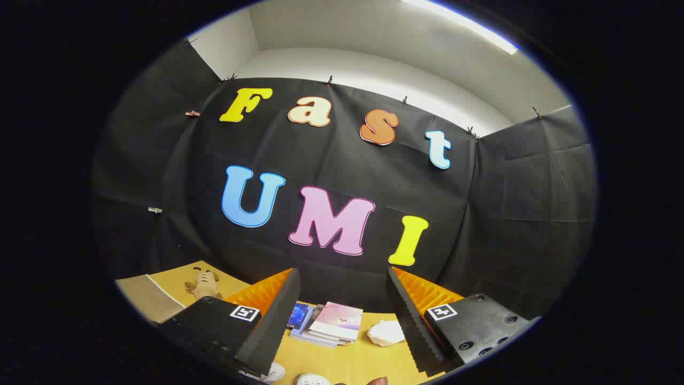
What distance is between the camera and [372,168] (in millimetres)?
832

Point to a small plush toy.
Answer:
(203,283)

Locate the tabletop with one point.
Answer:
(348, 363)

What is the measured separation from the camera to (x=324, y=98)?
0.869 metres

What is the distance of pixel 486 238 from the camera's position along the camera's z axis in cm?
70.0

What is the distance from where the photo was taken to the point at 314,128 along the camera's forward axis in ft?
2.735

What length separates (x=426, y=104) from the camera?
3.295 ft

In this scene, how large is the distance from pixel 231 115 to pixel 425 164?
4.113 ft

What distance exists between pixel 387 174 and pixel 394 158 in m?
0.109

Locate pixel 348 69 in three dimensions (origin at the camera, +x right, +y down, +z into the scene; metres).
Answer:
(0.015, -1.171, 1.011)

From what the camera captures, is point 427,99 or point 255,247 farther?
point 427,99

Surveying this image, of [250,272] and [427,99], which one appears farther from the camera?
[427,99]

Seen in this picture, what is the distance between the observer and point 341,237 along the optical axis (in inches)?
30.87

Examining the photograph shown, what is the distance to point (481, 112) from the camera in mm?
1060

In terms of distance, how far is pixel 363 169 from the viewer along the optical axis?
2.716ft

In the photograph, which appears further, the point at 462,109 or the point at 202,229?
the point at 462,109

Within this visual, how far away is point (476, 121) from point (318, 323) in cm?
180.8

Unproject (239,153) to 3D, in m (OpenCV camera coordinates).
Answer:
(-0.590, -0.292, 0.801)

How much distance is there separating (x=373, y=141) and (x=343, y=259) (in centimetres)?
67.8
